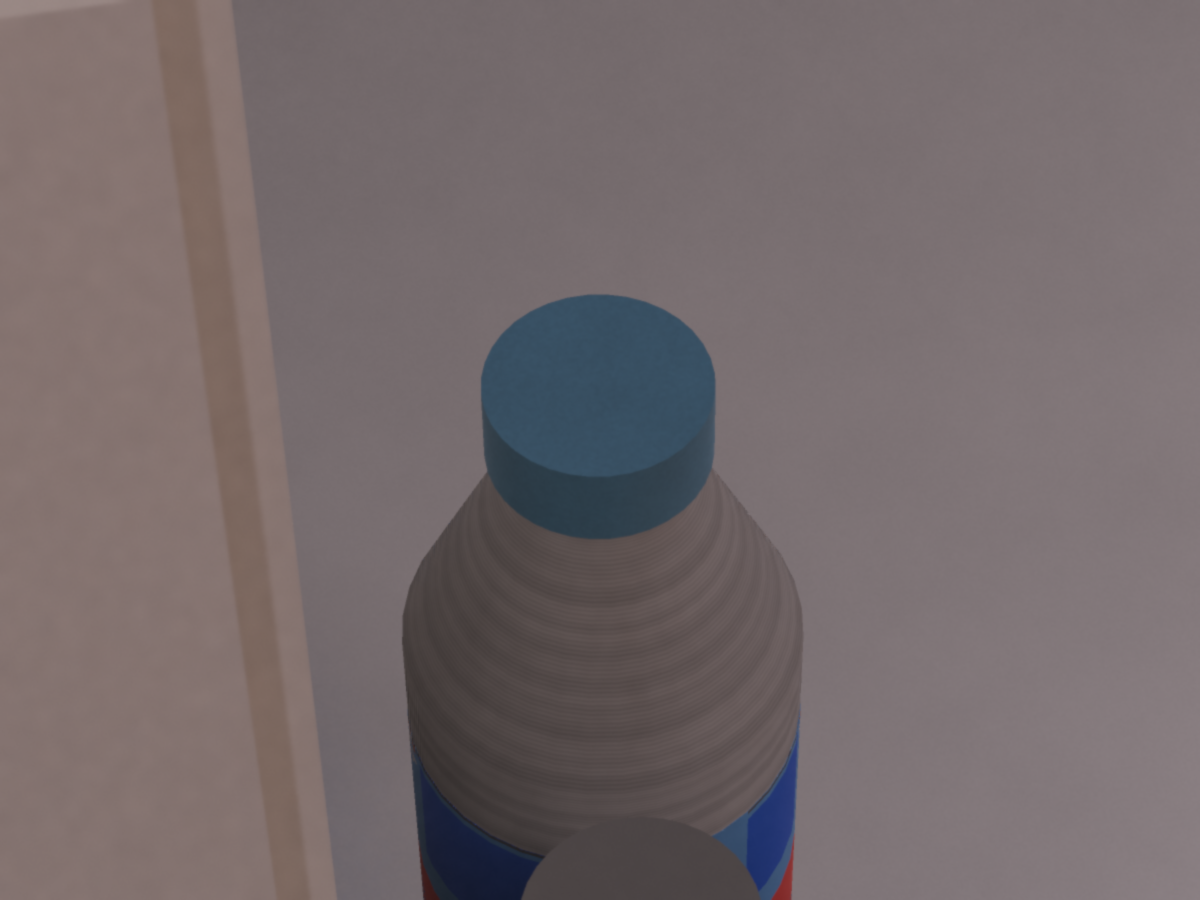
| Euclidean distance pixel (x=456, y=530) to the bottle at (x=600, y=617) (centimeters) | 3 |
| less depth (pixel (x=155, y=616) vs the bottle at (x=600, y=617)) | pixel (x=155, y=616) |
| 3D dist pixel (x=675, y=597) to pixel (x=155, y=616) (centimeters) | 21 |
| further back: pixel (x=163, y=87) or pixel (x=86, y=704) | pixel (x=86, y=704) |
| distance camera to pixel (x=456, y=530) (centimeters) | 54 |
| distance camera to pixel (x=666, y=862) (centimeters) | 50 |
